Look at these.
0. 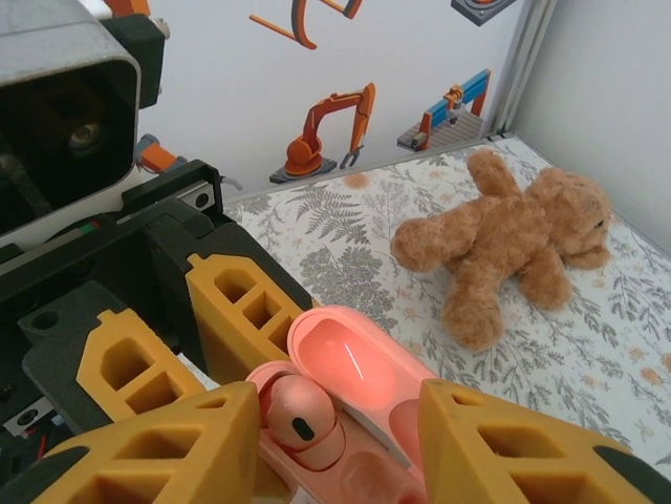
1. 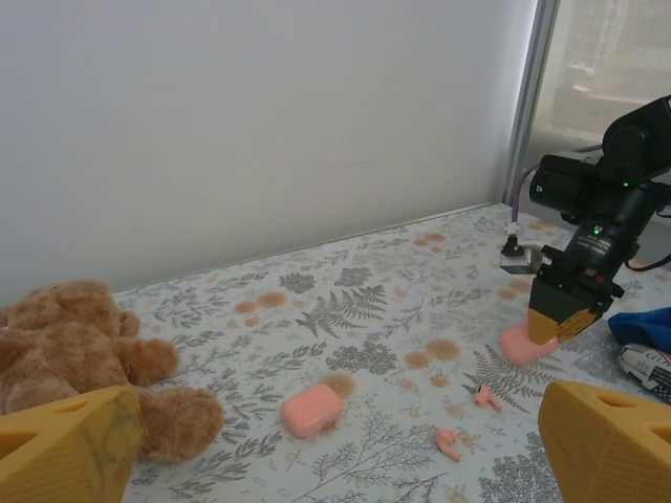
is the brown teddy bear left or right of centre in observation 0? Right
